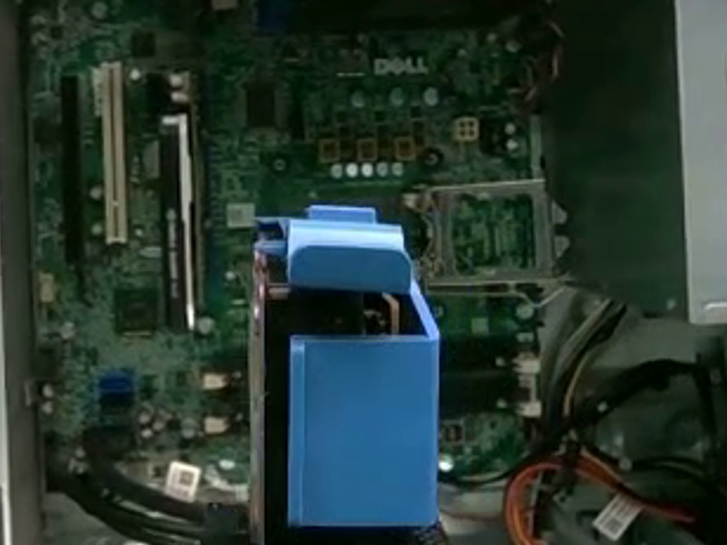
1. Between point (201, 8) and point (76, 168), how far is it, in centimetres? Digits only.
9.8
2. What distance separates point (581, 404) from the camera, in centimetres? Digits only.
47.5
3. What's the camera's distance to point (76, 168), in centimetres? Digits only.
43.2
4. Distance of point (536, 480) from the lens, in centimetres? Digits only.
46.7
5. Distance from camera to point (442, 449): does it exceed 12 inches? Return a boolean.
True
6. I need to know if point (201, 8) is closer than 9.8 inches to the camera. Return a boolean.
False
